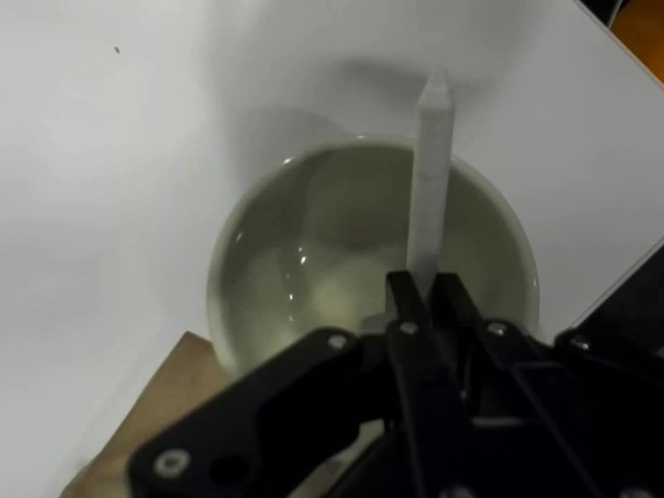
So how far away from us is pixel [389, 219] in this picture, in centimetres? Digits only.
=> 23.7
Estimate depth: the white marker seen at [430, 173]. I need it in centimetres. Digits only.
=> 15.2
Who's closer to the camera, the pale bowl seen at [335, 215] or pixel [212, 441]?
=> pixel [212, 441]
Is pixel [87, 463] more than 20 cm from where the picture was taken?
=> yes
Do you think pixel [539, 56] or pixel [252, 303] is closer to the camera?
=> pixel [252, 303]
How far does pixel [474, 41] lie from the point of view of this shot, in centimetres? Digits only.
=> 26.2
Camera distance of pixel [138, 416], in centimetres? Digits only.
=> 24.7
